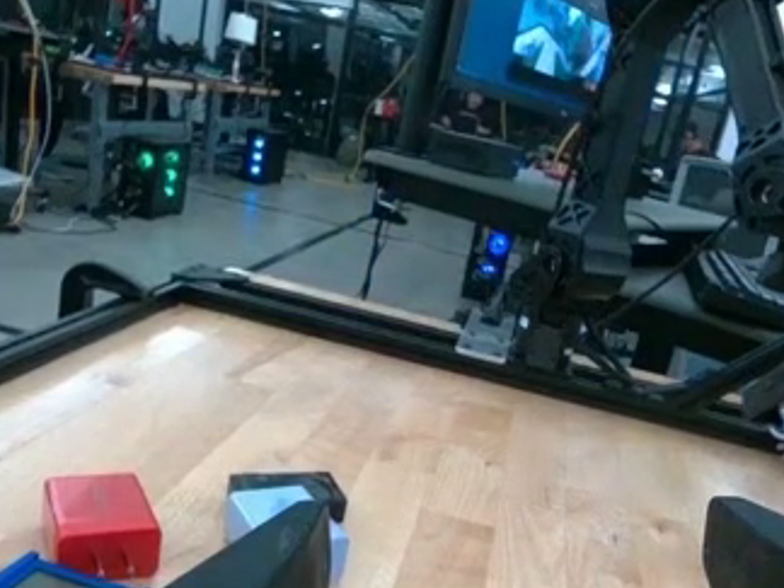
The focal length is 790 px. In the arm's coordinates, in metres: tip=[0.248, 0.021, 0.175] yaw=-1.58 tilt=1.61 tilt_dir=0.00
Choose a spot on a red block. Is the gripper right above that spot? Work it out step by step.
Red block: at (100, 516)
Going straight down, the gripper lands: below the image
Gap right in the image ≈ -0.145 m
Gap up in the image ≈ 0.235 m
Image right, in the arm's axes = (cos(yaw), sin(yaw)) = (cos(-1.58), sin(-1.58)) = (-0.009, -1.000)
Image up, in the arm's axes = (-sin(yaw), cos(yaw)) = (1.000, -0.009)
Move = gap right × image right + gap up × image up = -0.145 × (-0.009, -1.000) + 0.235 × (1.000, -0.009) = (0.236, 0.143) m
New position = tip + move = (0.248, 0.021) + (0.236, 0.143) = (0.484, 0.164) m
Length of the move = √(0.236² + 0.143²) = 0.276 m
Lined up (within 0.02 m)? 0.276 ≥ 0.02, so no
